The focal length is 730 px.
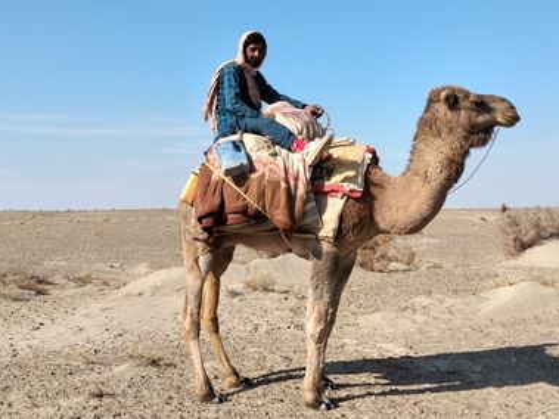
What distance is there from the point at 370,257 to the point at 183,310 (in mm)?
9975

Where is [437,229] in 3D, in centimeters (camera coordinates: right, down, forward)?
(954, 121, 4441)

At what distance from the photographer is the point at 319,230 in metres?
6.50

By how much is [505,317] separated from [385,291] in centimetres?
252

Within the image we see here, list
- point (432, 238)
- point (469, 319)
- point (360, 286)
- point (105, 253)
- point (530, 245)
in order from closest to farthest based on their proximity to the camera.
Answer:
point (469, 319), point (360, 286), point (530, 245), point (105, 253), point (432, 238)

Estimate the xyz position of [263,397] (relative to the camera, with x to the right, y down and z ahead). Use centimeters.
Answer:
(-16, 186, 720)

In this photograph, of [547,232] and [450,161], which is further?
[547,232]

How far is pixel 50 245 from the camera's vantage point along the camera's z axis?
34652 millimetres

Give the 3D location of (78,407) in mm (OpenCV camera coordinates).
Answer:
(-1878, 1858, 6736)

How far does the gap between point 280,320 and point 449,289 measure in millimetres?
3820

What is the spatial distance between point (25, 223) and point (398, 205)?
178ft

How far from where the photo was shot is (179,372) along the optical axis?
808 cm

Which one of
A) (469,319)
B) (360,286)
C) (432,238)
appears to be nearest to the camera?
(469,319)

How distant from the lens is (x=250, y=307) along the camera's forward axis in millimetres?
12006

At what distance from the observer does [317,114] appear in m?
7.33

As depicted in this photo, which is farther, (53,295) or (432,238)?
(432,238)

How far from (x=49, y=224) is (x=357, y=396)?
167ft

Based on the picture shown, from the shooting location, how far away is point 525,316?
1145 cm

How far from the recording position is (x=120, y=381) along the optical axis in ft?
25.0

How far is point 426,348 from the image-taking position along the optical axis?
31.4 feet

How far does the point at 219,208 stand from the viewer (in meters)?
6.67

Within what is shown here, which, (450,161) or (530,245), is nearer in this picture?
(450,161)

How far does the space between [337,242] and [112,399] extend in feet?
8.81
